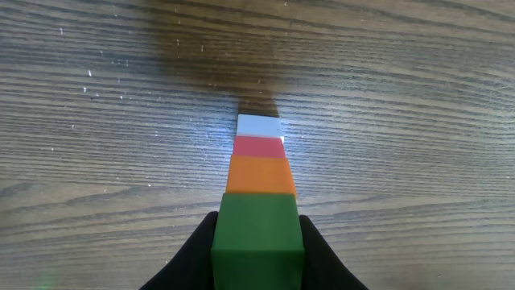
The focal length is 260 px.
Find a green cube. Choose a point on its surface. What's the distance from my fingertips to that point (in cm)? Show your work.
Where the fingertips would meet: at (259, 226), depth ≈ 9.8 cm
Green cube: at (258, 246), depth ≈ 7.6 cm
Ahead = object depth - fingertip depth = 7.6 - 9.8 = -2.2 cm
Right of the fingertips ≈ 0.0 cm
Down from the fingertips ≈ 0.0 cm
Distance = √(ahead² + right² + down²) = √((-2.2)² + 0.0² + 0.0²) = 2.2 cm
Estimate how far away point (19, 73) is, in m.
0.145
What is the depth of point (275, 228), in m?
0.082
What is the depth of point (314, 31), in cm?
13.9
